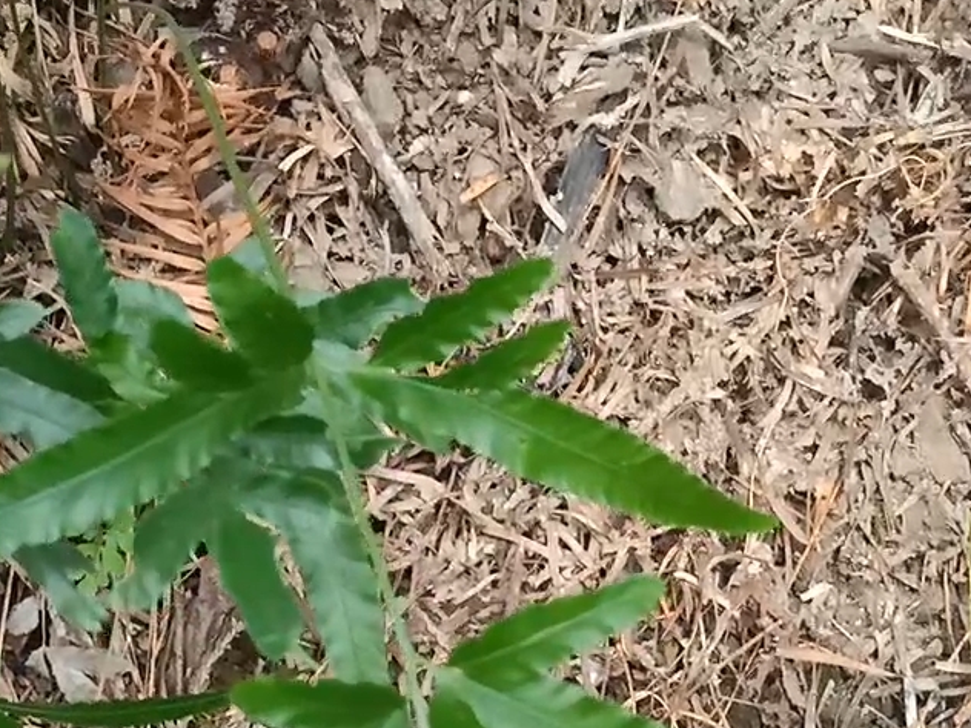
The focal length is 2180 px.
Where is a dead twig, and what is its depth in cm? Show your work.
Pixel: (375, 148)
Endpoints: (312, 28), (438, 266)
Span in pixels = sqrt((438 - 312)^2 + (266 - 28)^2) = 269 px
Physical span: about 6.9 cm
Distance from the camera = focal length * physical span / span in pixels = 2180 * 6.9 / 269 = 55.9 cm
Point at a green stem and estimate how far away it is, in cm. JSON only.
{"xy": [414, 702], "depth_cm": 35.7}
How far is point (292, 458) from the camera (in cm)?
39.8
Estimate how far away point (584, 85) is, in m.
0.568
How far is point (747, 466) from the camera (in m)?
0.561
